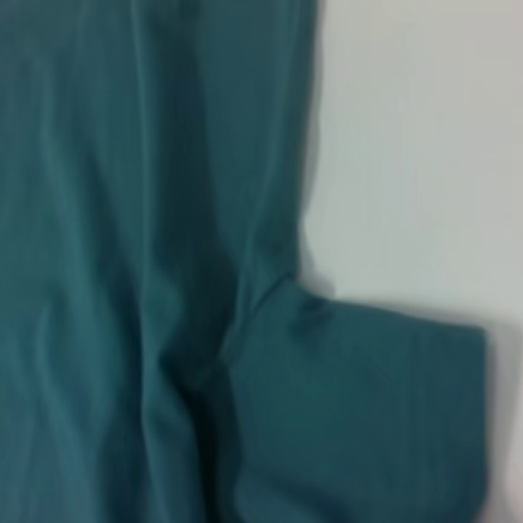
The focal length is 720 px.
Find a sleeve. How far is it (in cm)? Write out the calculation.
Location: (353, 410)
Endpoints: (222, 427), (484, 427)
Size in the image = 484 − 222 = 262 px
Actual size ≈ 9.1 cm
Distance from the camera = focal length × actual size ÷ size in the image = 720 × 9.1 ÷ 262 = 25.0 cm
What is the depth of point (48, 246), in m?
0.361
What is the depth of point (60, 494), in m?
0.309
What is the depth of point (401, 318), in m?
0.242
